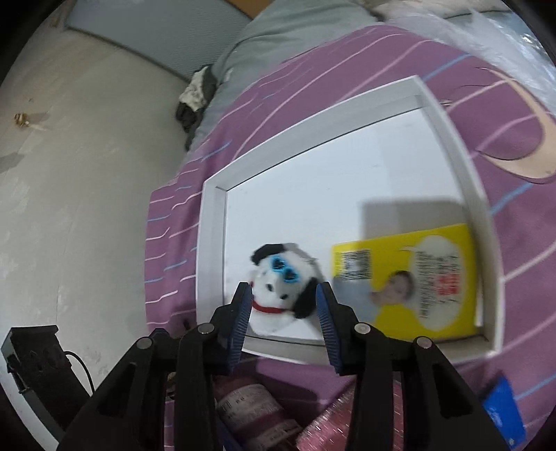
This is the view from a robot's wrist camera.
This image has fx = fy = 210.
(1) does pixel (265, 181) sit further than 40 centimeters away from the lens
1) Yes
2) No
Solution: 2
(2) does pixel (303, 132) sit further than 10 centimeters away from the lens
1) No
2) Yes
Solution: 2
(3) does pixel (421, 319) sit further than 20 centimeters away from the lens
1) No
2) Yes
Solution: 1
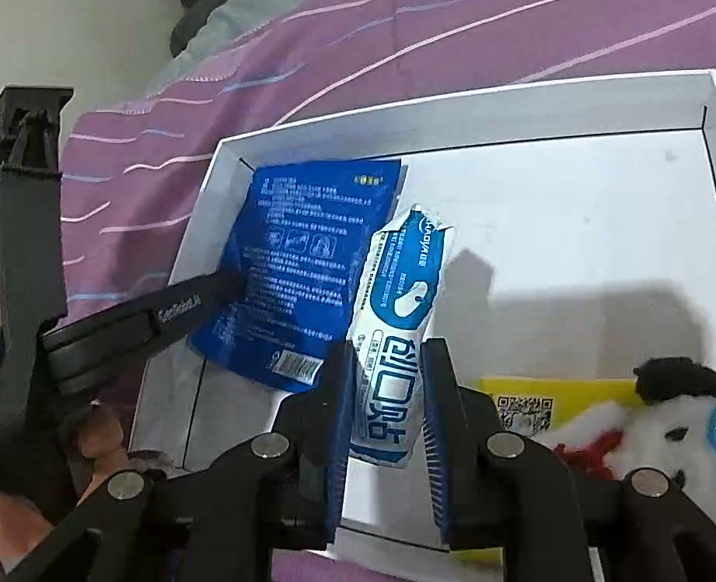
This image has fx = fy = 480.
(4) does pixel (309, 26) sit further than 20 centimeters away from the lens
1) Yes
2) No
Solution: 1
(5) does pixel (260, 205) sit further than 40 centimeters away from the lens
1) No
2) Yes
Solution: 1
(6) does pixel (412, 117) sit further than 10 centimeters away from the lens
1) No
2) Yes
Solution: 2
